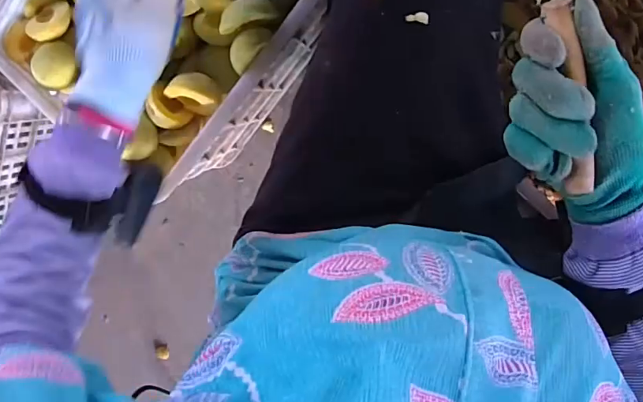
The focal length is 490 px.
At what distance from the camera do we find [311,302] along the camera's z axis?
0.24m

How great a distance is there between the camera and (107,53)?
275 mm

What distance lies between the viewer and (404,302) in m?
0.23

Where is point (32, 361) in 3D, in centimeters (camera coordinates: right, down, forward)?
(-15.0, 9.1, 21.5)

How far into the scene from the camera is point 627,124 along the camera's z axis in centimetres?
24.4

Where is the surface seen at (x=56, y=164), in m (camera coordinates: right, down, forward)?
(-0.160, -0.020, 0.262)

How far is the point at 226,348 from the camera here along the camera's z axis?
0.784 ft

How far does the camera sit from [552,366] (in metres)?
0.22

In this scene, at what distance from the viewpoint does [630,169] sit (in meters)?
0.26

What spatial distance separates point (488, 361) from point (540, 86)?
0.15m

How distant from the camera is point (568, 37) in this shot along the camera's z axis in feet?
0.81

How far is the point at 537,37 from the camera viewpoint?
9.79 inches

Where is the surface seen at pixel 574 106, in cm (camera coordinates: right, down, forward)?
(14.5, -4.8, 24.3)
